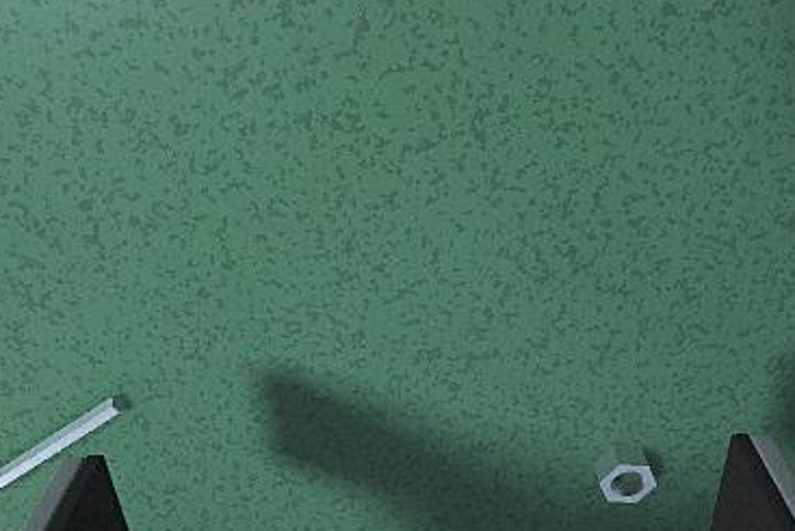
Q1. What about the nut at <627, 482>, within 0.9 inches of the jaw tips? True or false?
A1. False

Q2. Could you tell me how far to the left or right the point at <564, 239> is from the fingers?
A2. 2.3 centimetres right

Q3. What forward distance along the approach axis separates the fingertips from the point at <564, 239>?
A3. Around 3.1 centimetres

